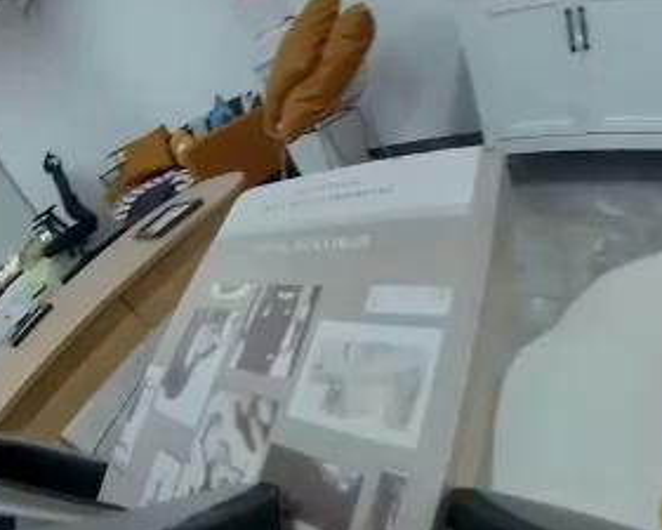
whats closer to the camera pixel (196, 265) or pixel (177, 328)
Pixel (177, 328)
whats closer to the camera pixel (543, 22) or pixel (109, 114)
Pixel (543, 22)
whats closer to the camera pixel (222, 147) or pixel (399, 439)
Pixel (399, 439)
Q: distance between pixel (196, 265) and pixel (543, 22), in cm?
About 108.3 centimeters
